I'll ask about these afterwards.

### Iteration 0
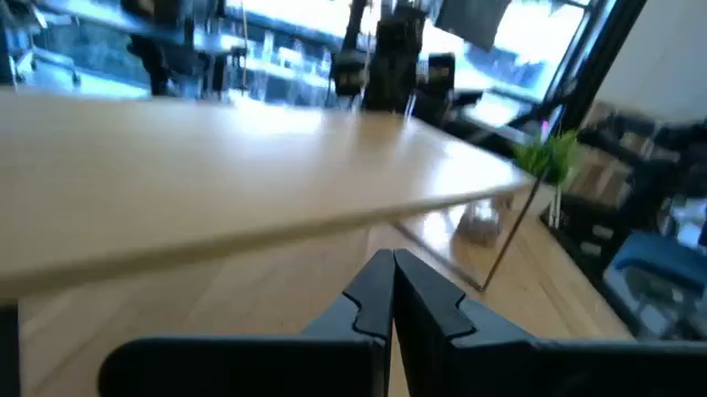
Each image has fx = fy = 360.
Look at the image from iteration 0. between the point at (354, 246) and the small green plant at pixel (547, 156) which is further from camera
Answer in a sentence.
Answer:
Looking at the point at (354, 246) and the small green plant at pixel (547, 156), the one further back is the small green plant at pixel (547, 156).
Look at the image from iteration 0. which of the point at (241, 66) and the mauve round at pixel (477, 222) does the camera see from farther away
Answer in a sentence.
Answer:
Looking at the point at (241, 66) and the mauve round at pixel (477, 222), the one further back is the point at (241, 66).

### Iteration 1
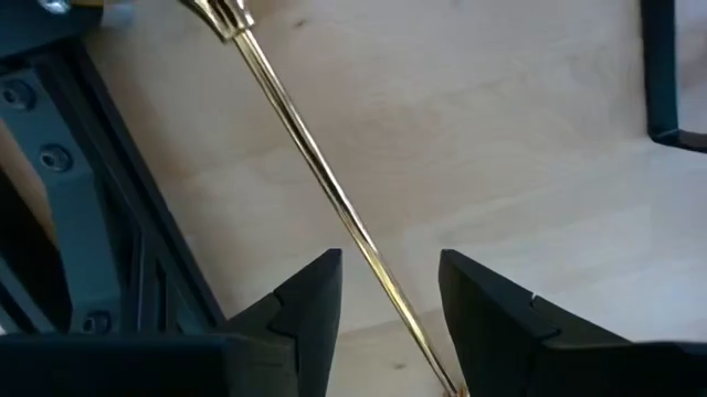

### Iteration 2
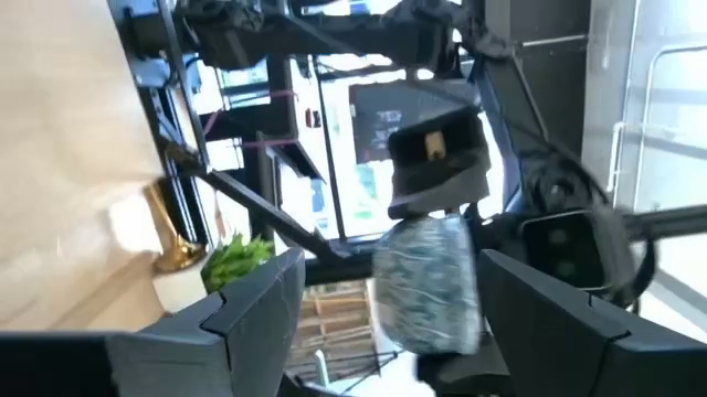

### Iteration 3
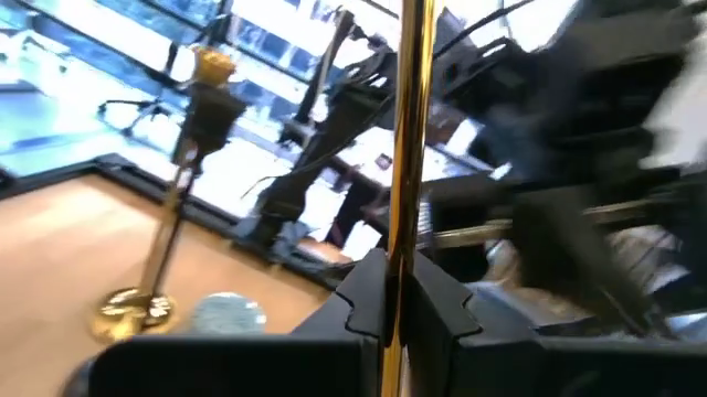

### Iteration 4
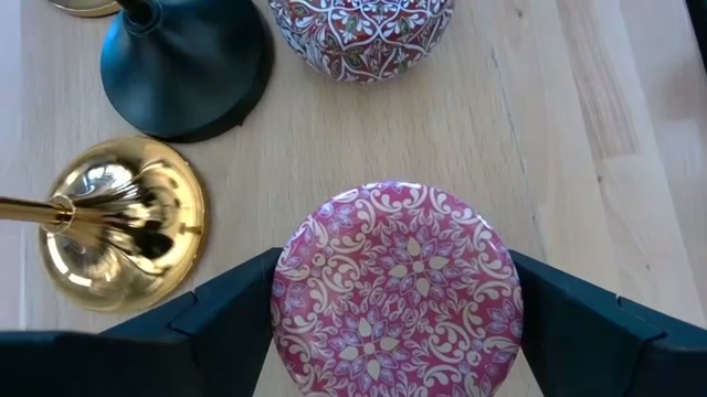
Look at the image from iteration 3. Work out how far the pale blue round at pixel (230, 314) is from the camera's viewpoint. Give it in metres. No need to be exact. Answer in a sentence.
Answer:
The range from the camera to the pale blue round at pixel (230, 314) is 0.32 m.
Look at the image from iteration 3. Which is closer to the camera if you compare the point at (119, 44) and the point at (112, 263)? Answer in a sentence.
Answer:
Of the point at (119, 44) and the point at (112, 263), the lower depth value goes to the point at (112, 263).
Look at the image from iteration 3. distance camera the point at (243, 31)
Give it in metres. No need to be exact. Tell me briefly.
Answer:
The depth of the point at (243, 31) is 3.29 m.
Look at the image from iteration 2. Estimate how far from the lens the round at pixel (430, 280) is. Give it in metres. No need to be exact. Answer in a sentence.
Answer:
As far as I can tell, the round at pixel (430, 280) is 0.14 m from the camera.
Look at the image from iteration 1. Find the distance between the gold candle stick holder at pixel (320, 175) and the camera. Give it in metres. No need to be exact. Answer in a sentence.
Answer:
The camera sees the gold candle stick holder at pixel (320, 175) at a depth of 0.14 m.
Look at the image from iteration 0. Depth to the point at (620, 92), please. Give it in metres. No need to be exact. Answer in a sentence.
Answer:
The range from the camera to the point at (620, 92) is 2.89 m.
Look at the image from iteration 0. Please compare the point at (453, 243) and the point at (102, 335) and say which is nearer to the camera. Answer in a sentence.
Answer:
Of the point at (453, 243) and the point at (102, 335), nearest the camera position is the point at (102, 335).
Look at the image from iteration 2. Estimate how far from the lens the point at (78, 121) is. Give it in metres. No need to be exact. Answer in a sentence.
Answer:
The estimated depth of the point at (78, 121) from the camera is 0.18 m.
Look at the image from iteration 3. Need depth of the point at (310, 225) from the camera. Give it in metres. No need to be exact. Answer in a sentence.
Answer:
The camera is separated from the point at (310, 225) by 0.94 m.
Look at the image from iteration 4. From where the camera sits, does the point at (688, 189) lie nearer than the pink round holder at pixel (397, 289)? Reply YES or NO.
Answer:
NO
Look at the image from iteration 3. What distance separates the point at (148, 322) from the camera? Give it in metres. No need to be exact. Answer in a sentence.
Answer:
The z-distance from the camera to the point at (148, 322) is 0.31 m.
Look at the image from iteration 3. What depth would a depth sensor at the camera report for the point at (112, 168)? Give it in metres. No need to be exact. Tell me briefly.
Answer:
The depth of the point at (112, 168) is 0.74 m.
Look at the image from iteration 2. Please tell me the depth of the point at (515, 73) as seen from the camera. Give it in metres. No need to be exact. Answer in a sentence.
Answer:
As far as I can tell, the point at (515, 73) is 0.36 m from the camera.
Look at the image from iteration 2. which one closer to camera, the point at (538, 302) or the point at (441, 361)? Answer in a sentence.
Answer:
Depth-wise, of the point at (538, 302) and the point at (441, 361), the nearer is the point at (538, 302).
